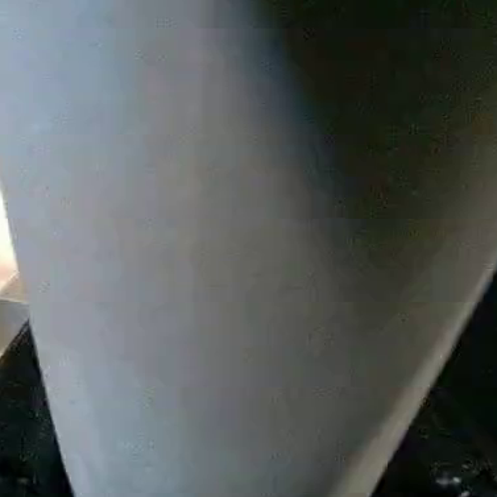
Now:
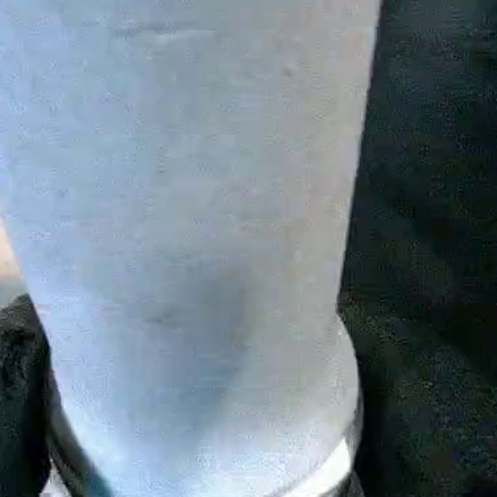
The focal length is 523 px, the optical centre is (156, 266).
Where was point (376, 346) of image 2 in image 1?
on the gripper
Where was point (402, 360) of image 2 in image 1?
on the gripper
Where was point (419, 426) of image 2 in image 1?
on the gripper
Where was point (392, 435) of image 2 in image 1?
on the gripper
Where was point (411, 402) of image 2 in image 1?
on the gripper
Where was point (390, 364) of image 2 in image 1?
on the gripper
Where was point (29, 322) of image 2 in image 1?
on the gripper
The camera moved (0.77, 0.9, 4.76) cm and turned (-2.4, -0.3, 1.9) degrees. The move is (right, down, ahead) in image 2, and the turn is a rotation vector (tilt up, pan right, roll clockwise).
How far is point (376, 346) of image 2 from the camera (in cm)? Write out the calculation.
Same point in image 1: it moves with the camera, so can't triangulate
Depth by eye ≈ 8.2 cm
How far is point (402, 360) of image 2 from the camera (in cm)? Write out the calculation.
Same point in image 1: it moves with the camera, so can't triangulate
Depth by eye ≈ 7.6 cm
